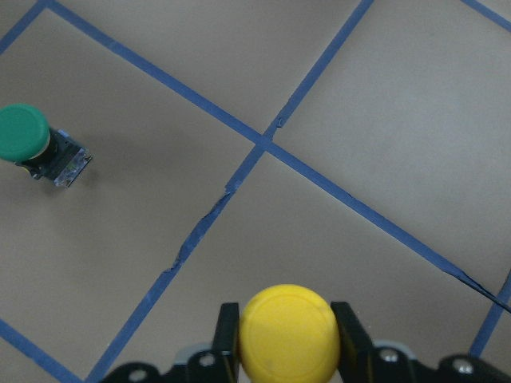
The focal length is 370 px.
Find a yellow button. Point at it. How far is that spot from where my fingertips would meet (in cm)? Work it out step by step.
Where the fingertips would meet: at (284, 325), depth ≈ 16.0 cm
Yellow button: at (290, 345), depth ≈ 13.4 cm
Ahead = object depth - fingertip depth = 13.4 - 16.0 = -2.6 cm
Right of the fingertips ≈ 0.0 cm
Down from the fingertips ≈ -0.2 cm
Straight-line distance = √(ahead² + right² + down²) = √((-2.6)² + 0.0² + (-0.2)²) = 2.6 cm
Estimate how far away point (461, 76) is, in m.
0.344
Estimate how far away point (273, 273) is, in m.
0.301
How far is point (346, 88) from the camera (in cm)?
33.5
